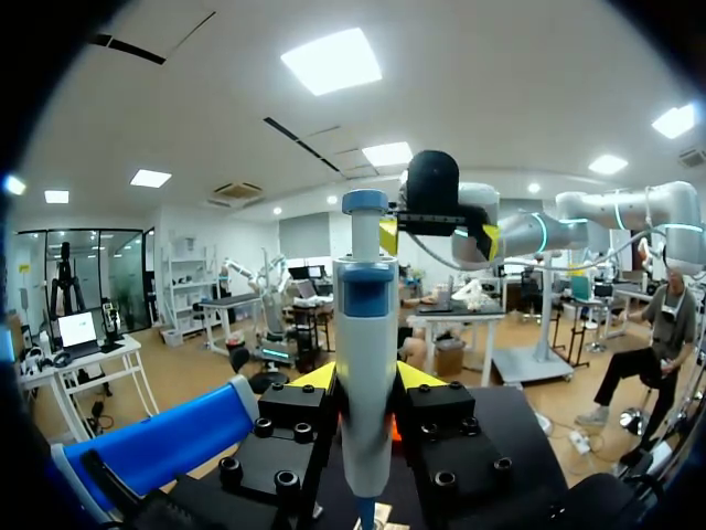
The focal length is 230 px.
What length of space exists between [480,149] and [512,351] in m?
2.61

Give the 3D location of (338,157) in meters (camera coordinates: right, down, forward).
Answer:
(-0.359, -1.639, 2.918)

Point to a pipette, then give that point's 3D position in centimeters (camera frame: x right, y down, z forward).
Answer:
[364, 332], at (0.0, 2.1, 8.5)

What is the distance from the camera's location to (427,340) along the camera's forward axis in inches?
71.29

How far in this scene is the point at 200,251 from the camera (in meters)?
3.96

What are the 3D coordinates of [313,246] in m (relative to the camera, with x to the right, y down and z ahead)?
(-1.308, -0.773, 5.970)

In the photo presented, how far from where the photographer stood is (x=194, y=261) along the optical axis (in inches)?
147.76

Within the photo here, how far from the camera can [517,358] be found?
2.00 metres

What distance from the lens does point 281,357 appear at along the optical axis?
97.61 inches

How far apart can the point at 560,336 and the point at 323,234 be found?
557.7cm

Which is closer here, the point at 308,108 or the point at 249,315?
the point at 308,108

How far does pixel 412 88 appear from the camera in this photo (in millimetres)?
1504

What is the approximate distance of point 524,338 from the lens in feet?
9.12

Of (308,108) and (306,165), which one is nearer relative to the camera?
(308,108)

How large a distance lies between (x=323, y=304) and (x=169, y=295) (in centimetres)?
334.5

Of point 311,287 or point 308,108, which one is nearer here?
point 308,108

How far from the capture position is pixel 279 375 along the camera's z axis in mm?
1570

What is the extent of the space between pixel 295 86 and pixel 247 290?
4.73 metres
